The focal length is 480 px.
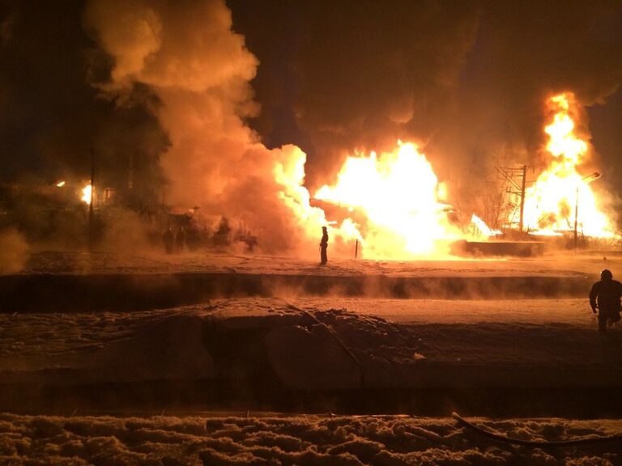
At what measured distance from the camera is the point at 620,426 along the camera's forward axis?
5.81 metres

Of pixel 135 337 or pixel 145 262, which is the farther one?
pixel 145 262

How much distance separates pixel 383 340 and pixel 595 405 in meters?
3.35

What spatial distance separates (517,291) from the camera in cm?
1642

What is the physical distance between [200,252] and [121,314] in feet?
44.5

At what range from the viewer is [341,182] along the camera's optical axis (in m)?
35.8

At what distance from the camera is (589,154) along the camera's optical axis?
134 ft

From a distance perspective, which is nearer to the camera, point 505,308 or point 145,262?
point 505,308

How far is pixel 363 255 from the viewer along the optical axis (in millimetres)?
26156

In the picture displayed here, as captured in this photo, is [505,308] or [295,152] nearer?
[505,308]

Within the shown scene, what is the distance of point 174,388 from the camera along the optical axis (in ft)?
24.4

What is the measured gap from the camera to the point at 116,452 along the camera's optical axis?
4.66m

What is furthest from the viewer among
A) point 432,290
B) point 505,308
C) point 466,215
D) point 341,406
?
point 466,215

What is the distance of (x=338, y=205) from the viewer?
33062 millimetres

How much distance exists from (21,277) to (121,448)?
463 inches

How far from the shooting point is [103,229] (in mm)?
26656

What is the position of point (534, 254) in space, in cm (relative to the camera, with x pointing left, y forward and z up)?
(-1330, 2852, -128)

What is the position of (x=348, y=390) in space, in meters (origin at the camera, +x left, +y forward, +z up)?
(-0.59, 7.50, -2.47)

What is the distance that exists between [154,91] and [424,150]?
2252 centimetres

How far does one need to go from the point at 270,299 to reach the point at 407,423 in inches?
231

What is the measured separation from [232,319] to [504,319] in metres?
5.48

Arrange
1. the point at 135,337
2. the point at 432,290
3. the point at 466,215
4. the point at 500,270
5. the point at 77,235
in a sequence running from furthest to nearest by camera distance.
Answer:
the point at 466,215
the point at 77,235
the point at 500,270
the point at 432,290
the point at 135,337

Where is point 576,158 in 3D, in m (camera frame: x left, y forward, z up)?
(-22.80, 41.12, 6.44)
